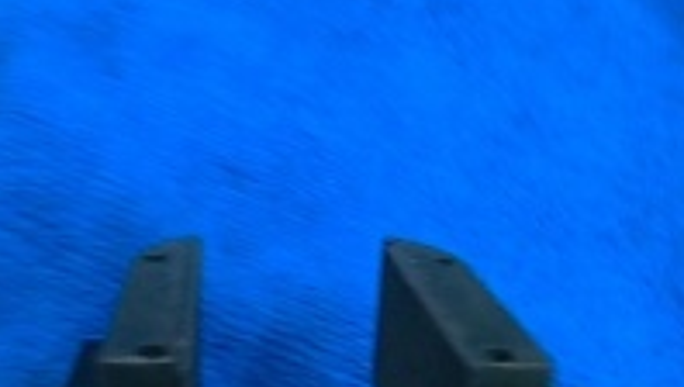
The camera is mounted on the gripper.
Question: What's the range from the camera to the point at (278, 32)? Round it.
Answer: 19 centimeters

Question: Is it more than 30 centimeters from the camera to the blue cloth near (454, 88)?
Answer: no

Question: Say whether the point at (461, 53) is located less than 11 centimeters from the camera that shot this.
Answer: no

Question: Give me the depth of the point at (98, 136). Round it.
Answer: 15 centimeters

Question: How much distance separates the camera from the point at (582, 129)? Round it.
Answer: 21 centimeters

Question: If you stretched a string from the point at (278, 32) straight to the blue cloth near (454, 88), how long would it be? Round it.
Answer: 5 centimeters

